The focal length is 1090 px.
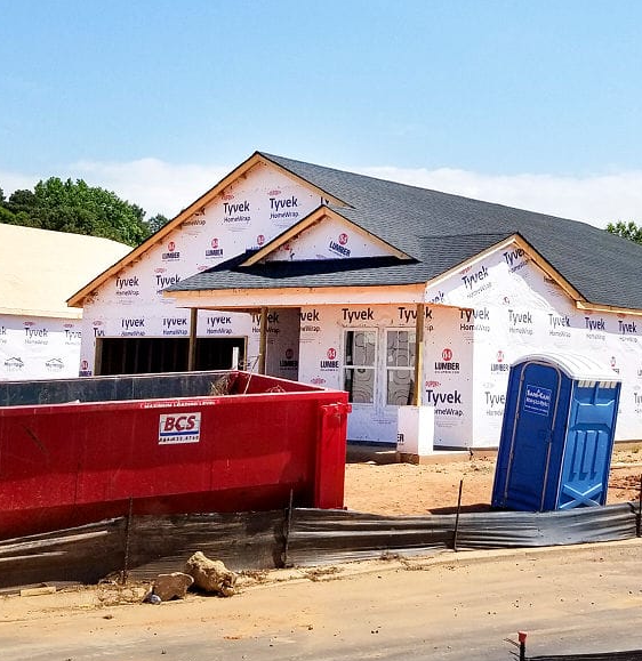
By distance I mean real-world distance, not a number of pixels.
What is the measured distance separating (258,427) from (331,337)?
11.6 metres

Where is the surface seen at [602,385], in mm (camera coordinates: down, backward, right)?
(803, -15842, 4124)

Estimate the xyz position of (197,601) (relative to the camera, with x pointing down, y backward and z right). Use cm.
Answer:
(260, -1053, -119)

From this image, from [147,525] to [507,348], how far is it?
13331mm

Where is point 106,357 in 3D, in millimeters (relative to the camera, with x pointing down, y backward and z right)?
(746, -29893, -5856)

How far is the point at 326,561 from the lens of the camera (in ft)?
40.2

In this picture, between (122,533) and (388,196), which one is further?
(388,196)

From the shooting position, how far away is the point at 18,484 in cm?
1066

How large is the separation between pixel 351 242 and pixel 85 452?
45.3ft

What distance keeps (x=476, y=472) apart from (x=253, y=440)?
8866 millimetres

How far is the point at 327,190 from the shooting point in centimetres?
2586

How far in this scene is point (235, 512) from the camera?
479 inches

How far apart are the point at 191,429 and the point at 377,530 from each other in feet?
8.36

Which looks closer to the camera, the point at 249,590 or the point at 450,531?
the point at 249,590

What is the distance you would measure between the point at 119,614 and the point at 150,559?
1.17 meters

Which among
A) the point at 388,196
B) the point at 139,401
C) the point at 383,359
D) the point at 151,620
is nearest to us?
the point at 151,620

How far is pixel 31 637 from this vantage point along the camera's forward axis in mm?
9050

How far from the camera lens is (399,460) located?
21.0m

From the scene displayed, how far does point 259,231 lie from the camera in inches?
1070

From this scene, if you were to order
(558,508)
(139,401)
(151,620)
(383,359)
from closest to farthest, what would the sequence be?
(151,620), (139,401), (558,508), (383,359)

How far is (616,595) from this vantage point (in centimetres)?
1135

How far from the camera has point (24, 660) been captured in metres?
8.36

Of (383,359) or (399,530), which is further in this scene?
(383,359)
